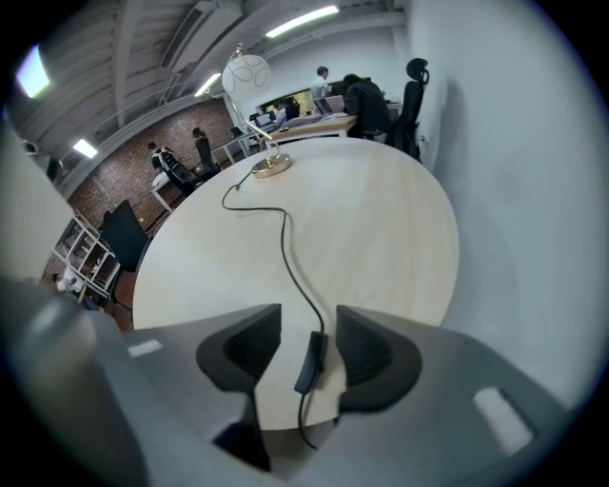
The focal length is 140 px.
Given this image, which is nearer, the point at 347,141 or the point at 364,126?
the point at 347,141

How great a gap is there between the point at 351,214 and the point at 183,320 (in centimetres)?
34.1

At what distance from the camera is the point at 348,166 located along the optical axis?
356 millimetres

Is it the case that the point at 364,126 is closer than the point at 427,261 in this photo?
No

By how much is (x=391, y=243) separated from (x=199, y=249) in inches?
14.91

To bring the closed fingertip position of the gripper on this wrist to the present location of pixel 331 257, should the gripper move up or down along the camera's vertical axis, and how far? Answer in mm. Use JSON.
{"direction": "up", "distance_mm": 27}

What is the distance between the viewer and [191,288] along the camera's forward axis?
0.22 m

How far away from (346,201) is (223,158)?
552.4 centimetres

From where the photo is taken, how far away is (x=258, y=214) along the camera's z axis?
30.9 centimetres

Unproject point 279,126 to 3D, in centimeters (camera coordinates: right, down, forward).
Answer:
(-44.9, -190.8, 207.3)

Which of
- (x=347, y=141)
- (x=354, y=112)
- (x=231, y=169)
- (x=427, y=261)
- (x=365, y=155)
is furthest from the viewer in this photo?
(x=354, y=112)

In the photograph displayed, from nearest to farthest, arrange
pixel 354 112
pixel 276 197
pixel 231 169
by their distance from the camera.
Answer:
pixel 276 197 → pixel 231 169 → pixel 354 112

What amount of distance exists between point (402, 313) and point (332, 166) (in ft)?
1.24

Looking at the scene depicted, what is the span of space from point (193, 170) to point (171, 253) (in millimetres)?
2802

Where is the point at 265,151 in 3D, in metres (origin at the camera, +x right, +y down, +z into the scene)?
(-0.216, -0.475, 0.702)

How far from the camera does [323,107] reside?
112.2 cm

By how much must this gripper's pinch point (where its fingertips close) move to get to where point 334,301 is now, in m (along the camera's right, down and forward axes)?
(0.040, 0.020, 0.049)

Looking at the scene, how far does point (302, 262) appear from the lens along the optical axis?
0.20m

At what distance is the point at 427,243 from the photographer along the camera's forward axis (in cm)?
16.6

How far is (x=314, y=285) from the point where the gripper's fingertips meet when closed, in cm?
7.0

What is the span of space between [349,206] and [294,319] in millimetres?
203

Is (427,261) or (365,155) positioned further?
(365,155)

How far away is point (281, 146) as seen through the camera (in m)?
0.70

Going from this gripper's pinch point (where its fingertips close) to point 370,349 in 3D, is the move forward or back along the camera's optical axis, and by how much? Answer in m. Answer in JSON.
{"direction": "back", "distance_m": 0.043}

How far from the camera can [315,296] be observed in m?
0.17

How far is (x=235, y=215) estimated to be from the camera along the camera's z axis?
335mm

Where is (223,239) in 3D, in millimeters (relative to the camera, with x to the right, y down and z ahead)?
(-178, 2, 285)
